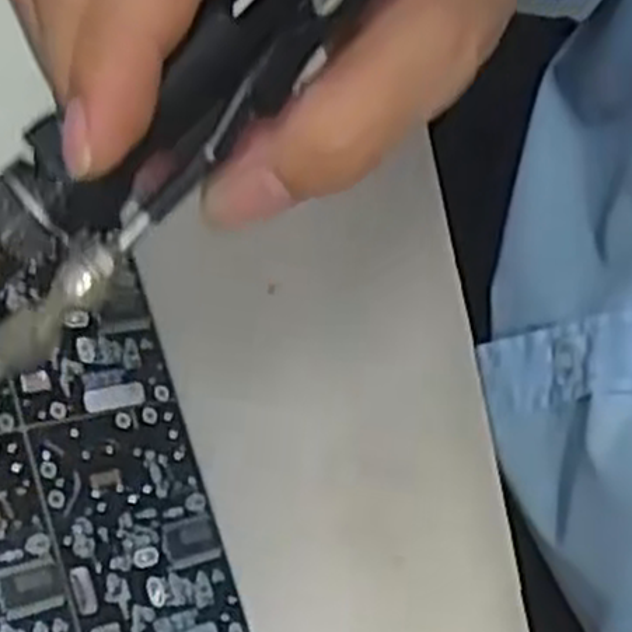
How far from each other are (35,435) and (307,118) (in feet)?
0.362

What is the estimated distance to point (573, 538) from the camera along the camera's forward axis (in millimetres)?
413

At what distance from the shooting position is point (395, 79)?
225 millimetres

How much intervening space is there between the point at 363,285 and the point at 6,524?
0.409ft

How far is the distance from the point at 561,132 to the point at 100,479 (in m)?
0.263

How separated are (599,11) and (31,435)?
0.279 metres

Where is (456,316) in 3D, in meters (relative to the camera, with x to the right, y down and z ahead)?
(0.040, 0.000, 0.331)

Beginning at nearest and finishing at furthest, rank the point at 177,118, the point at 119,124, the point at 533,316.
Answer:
the point at 119,124, the point at 177,118, the point at 533,316

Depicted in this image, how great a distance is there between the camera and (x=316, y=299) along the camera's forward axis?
328 mm

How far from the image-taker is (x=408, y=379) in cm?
32.6

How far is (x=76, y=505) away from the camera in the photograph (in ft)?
0.905

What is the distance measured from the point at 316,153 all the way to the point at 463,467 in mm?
128

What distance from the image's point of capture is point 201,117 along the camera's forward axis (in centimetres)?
21.7

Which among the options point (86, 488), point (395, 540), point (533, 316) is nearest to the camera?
point (86, 488)

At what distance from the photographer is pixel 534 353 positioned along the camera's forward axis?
434 millimetres

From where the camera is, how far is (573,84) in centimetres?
45.9

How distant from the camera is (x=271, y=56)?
8.58 inches

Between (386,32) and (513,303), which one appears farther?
(513,303)

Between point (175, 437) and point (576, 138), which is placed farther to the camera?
point (576, 138)

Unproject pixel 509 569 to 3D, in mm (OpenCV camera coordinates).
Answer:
(52, 69, 319)

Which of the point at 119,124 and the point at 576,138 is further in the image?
the point at 576,138

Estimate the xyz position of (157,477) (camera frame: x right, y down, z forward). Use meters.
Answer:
(-0.041, 0.042, 0.293)
